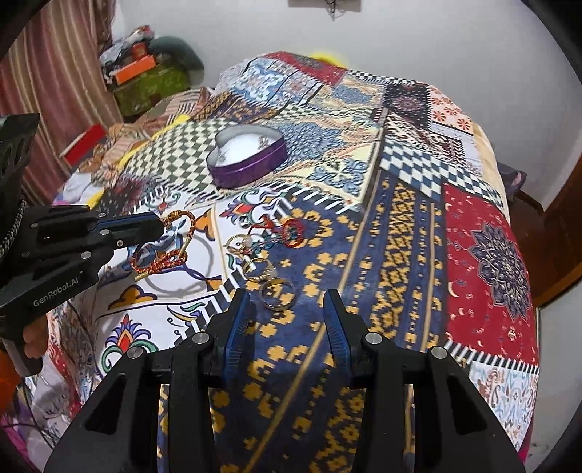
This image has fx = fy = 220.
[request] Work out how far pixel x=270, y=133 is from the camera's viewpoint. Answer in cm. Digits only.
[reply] 26.3
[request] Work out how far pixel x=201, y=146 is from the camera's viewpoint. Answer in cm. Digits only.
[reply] 32.0
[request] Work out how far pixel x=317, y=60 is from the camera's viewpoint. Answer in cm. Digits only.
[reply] 59.8
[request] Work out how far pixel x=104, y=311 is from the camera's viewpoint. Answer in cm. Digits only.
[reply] 11.9
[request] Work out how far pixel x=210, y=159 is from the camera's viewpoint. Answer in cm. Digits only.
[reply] 25.1
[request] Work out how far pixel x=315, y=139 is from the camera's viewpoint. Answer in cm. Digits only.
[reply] 28.4
